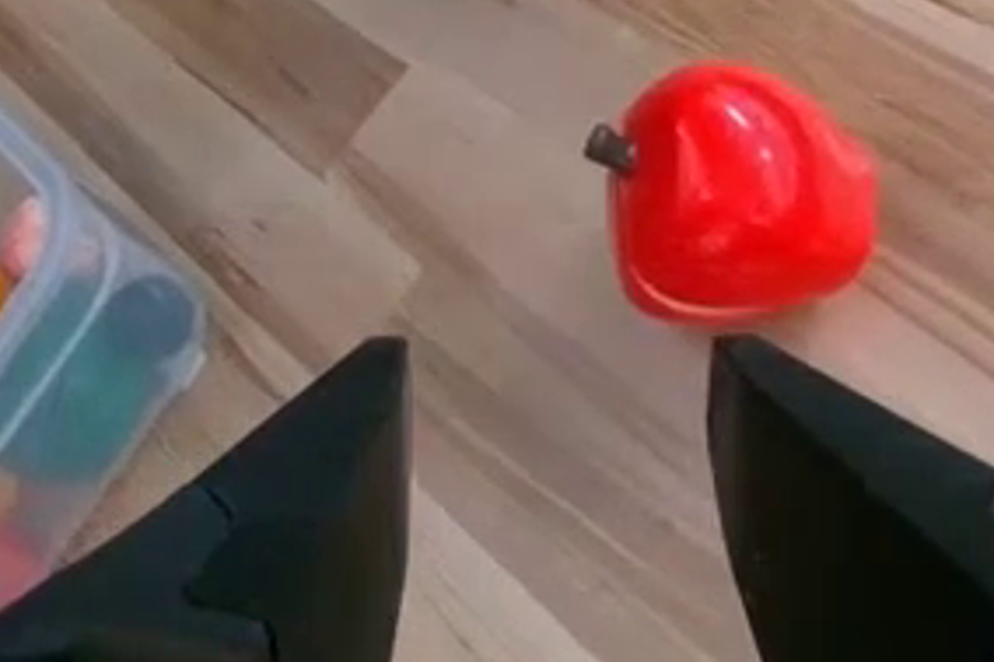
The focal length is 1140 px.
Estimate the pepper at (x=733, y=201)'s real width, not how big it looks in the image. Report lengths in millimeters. Best guess: 60 millimeters.
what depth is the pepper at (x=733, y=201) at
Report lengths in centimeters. The depth is 23.5 centimeters.
